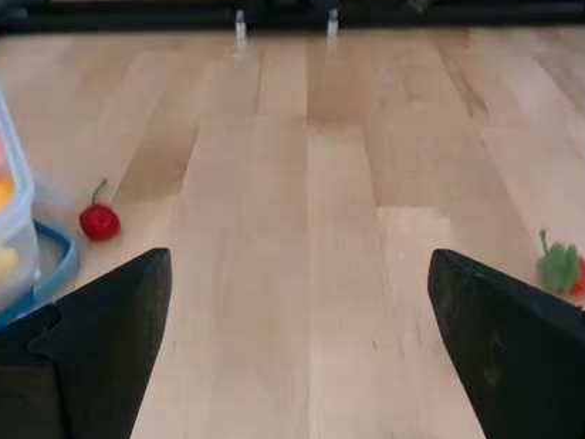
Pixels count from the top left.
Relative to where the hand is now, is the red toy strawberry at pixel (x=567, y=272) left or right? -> Right
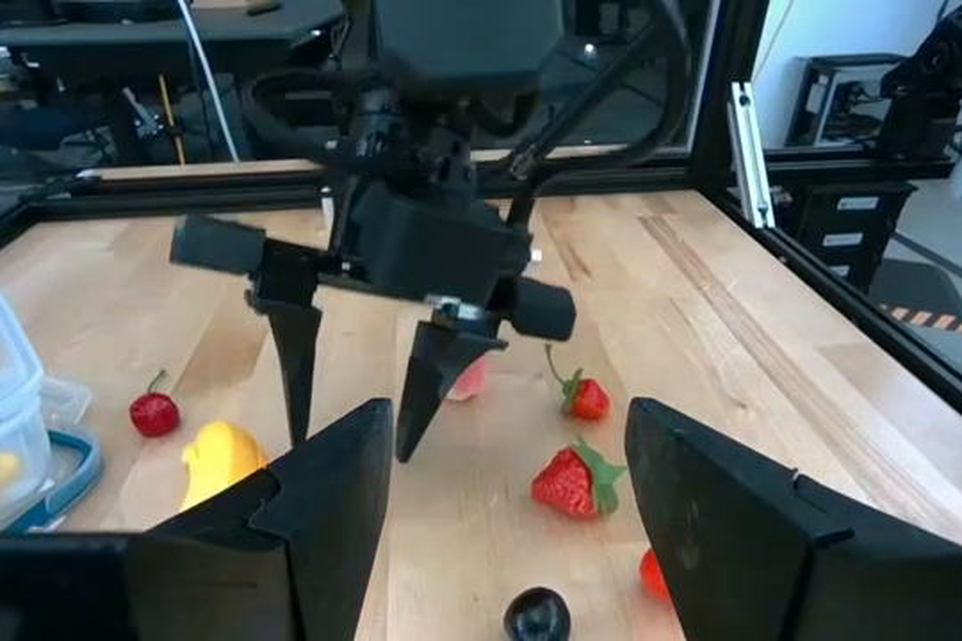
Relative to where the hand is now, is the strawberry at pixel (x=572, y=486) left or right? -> Right
